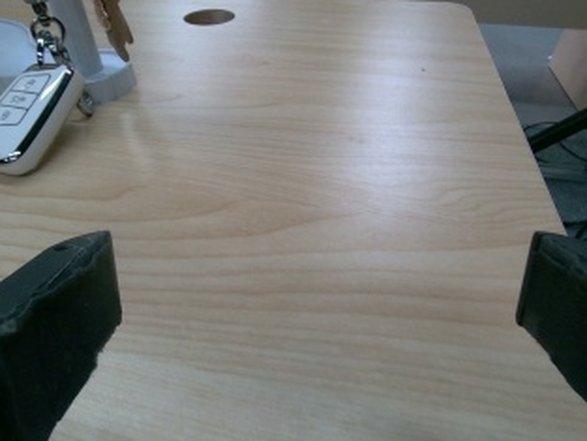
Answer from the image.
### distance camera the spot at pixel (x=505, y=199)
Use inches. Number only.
7.7

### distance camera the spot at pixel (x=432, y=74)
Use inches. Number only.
11.7

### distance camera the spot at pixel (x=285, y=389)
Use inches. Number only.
5.0

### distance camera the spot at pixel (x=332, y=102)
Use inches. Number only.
10.5

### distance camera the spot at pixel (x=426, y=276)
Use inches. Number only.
6.4

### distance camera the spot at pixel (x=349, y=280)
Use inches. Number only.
6.3

